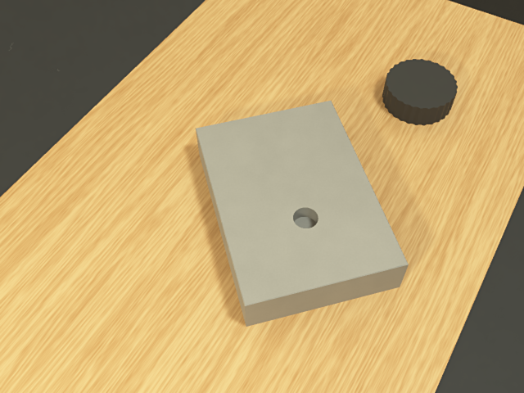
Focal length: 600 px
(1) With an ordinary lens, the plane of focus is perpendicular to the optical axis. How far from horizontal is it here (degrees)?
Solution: 36
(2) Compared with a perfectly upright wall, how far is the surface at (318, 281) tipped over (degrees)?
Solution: 89
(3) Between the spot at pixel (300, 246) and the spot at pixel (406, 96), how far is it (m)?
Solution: 0.157
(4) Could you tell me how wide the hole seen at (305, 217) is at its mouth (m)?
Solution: 0.015
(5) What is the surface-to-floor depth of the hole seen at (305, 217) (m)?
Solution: 0.010
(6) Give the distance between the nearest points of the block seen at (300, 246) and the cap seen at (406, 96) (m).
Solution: 0.049
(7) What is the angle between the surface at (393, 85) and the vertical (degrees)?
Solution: 90
